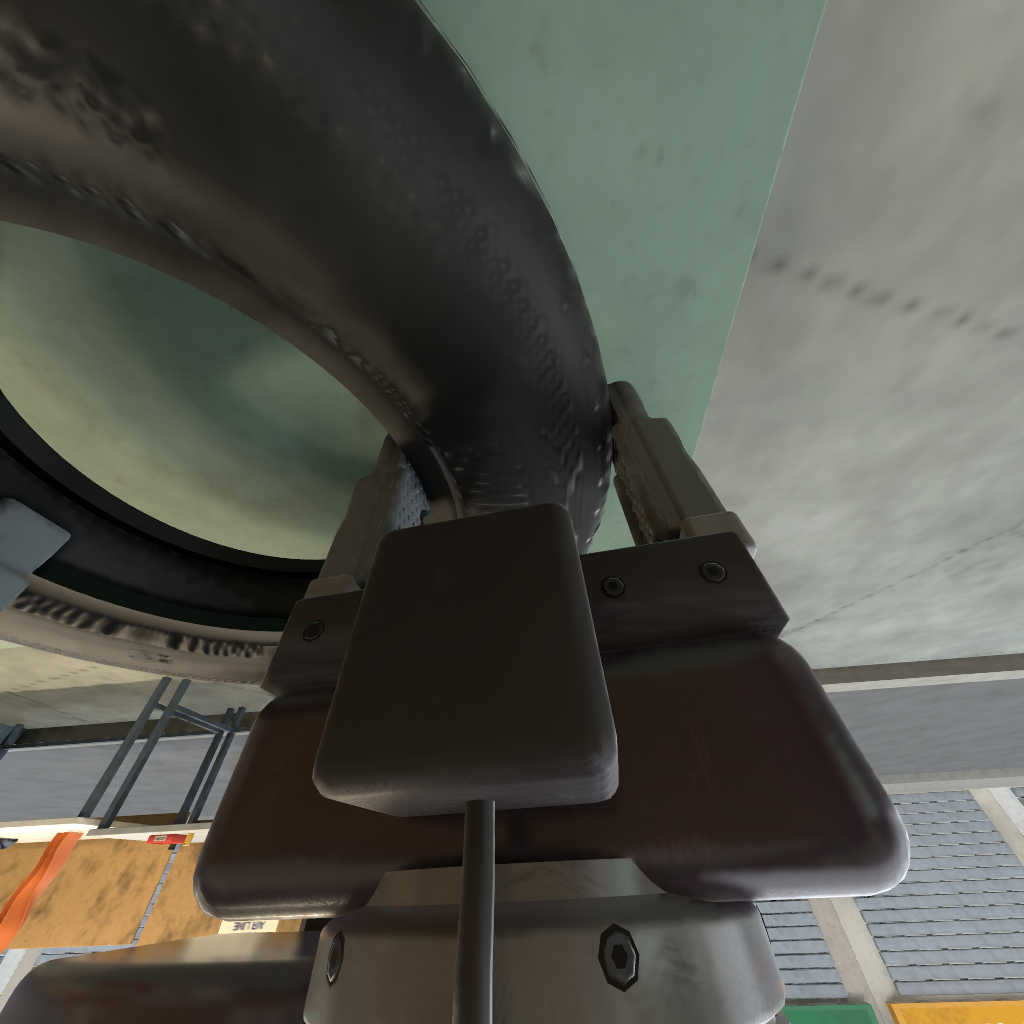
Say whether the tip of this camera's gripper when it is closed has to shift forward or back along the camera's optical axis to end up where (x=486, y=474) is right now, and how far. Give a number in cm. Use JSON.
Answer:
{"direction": "back", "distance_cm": 2.3}

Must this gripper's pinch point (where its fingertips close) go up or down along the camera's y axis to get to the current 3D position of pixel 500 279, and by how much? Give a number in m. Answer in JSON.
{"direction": "up", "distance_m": 0.024}

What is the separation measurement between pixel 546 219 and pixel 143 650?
302 millimetres

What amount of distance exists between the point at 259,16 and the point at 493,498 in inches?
4.55

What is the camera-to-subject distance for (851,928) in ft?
21.546

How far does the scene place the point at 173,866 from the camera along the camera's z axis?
2.441 metres

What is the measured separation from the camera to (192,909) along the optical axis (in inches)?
89.97

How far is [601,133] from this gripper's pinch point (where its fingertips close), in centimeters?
13.8

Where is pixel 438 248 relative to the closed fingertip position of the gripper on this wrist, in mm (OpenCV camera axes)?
(-16, -27, -71)

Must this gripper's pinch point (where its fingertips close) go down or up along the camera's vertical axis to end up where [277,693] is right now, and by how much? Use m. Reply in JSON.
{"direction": "down", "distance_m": 0.068}

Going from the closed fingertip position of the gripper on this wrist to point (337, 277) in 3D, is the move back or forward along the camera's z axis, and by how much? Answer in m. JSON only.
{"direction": "back", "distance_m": 0.068}

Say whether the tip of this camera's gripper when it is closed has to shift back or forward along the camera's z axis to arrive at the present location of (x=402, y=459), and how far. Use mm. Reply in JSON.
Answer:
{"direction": "back", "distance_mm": 18}

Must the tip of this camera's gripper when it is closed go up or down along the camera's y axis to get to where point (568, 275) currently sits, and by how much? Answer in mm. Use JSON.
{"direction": "up", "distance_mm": 29}

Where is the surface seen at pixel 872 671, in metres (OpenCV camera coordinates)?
(2.788, 1.234, 2.854)

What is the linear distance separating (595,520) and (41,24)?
0.171 m

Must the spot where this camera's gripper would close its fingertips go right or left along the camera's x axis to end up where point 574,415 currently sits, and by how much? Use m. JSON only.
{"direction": "right", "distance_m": 0.021}

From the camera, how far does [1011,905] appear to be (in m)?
6.506

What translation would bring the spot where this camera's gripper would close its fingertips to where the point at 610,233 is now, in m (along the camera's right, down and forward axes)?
(0.050, -0.108, 0.031)

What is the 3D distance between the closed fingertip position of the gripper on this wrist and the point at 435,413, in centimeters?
4.6

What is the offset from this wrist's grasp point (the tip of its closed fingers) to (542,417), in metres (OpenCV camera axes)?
(0.010, 0.003, -0.039)
